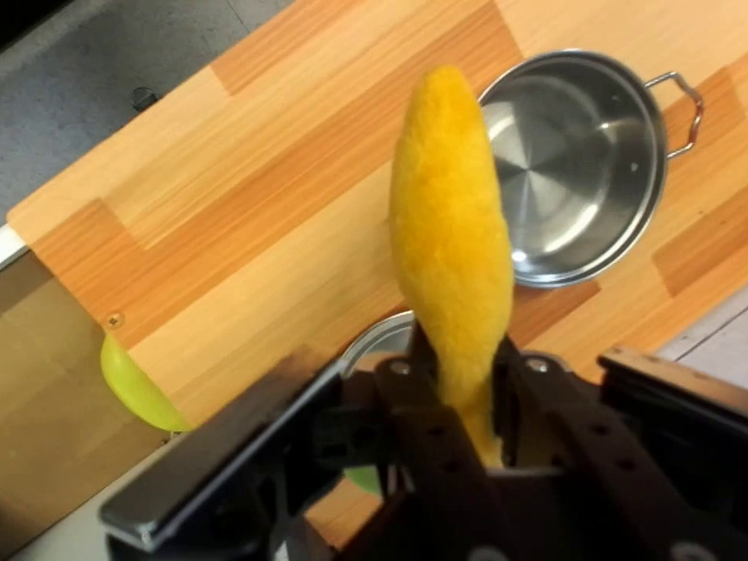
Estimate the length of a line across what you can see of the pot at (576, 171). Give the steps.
Physical span ≈ 9.2 cm
Opposite edges: (581, 51), (621, 256)
Span in pixels = sqrt((621 - 581)^2 + (256 - 51)^2) = 209 px
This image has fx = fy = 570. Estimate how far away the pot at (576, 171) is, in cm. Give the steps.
Depth = focal length * physical span / span in pixels = 570 * 9.2 / 209 = 25.1 cm
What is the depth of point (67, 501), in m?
0.38
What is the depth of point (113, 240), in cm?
25.8
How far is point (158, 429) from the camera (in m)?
0.39
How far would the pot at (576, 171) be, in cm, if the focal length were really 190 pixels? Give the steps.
Depth = focal length * physical span / span in pixels = 190 * 9.2 / 209 = 8.4 cm
